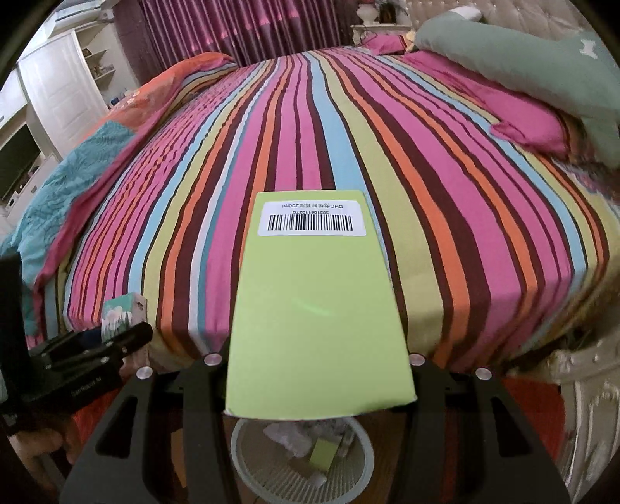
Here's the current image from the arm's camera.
If I'm looking through this camera, how far away is point [496, 144], in centimetres? 24.5 cm.
How far off is point [272, 439] from whoever took this picture, in centimetres? 38.7 cm.
What distance is point [305, 264] from the camera at, in centimetres? 9.0 cm.
Which one's further back, point [411, 60] or point [389, 266]? Point [411, 60].
what is distance of point [137, 178] to the camera
Answer in centimetres. 40.2 cm.
Point [463, 294] is how far from the camera, in centimetres? 16.0 cm.
Estimate the distance that separates point [496, 144] and point [463, 294]. Answer in centimetres. 25.8 cm.
Estimate the real-world distance between point [389, 266] and point [137, 178]. Answer in centimetres. 53.3 cm.
